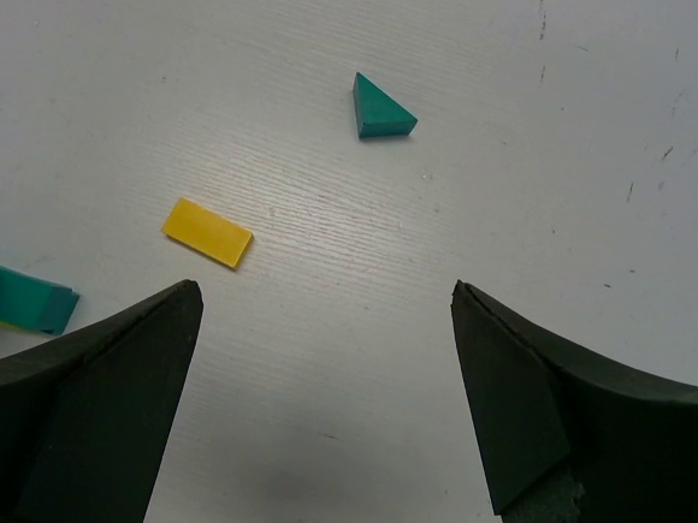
1. how long is the yellow block seen at [191, 225]
(A) 0.027 meters (B) 0.050 meters (C) 0.092 meters (D) 0.015 meters
B
2. Please work out how wide the yellow block seen at [191, 225] is.
(A) 0.226 meters (B) 0.024 meters (C) 0.107 meters (D) 0.051 meters
B
3. Camera distance of the teal block seen at [17, 299]?
(A) 0.388 meters (B) 0.244 meters
B
